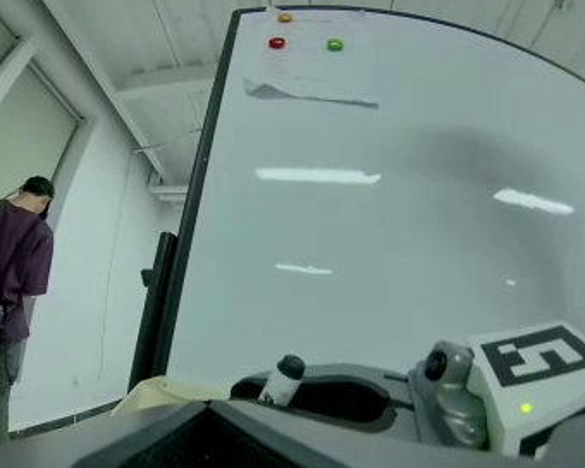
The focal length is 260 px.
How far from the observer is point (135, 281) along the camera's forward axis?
94.29 inches

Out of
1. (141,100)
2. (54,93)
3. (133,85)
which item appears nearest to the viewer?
(54,93)

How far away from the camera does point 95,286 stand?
1760 millimetres

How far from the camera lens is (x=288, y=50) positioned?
439 mm

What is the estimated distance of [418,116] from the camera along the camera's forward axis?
0.38m

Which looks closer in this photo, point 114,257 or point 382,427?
point 382,427

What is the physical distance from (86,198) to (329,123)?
208.8 cm

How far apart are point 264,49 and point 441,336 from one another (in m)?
0.51

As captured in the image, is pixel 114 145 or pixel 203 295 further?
pixel 114 145

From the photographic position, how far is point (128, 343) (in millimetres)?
2249

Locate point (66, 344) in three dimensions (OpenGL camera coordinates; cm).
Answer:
(-170.5, -83.2, -136.6)

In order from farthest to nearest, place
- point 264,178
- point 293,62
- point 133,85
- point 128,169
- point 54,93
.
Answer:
point 128,169 > point 133,85 > point 54,93 > point 293,62 > point 264,178

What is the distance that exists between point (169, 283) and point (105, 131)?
2315mm

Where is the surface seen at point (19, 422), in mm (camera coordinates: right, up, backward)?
(-1753, -1253, -806)

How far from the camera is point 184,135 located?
90.03 inches

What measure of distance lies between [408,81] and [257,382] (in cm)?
47.7

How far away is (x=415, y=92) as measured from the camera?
0.40 meters

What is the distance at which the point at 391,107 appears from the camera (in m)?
0.38

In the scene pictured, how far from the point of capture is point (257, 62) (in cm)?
42.2

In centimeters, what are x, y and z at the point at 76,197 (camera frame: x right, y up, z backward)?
(-158.4, 35.3, -153.0)

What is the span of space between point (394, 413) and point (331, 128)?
335 mm

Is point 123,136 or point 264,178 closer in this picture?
point 264,178

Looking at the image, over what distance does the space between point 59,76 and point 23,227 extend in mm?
1340
